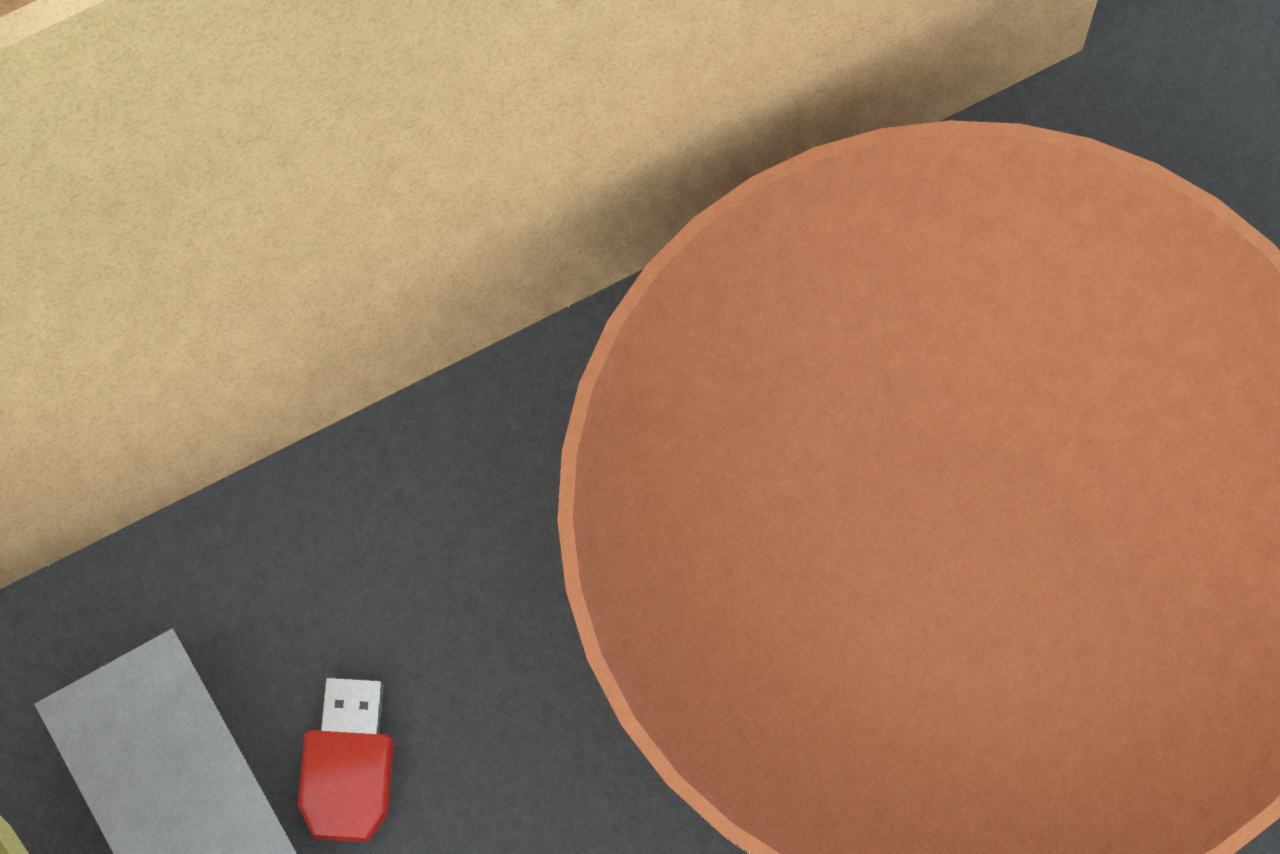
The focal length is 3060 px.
* **pixel (989, 552) depth:** 66.2 cm.
* **the bowl seen at (943, 504) distance from viewpoint:** 66.5 cm.
* **pixel (879, 343) camera depth:** 66.9 cm.
* **pixel (359, 390) or pixel (309, 102) farther away:** Pixel (359, 390).
* **range to the USB stick seen at (347, 764):** 64.3 cm.
* **pixel (529, 484) observed depth:** 67.1 cm.
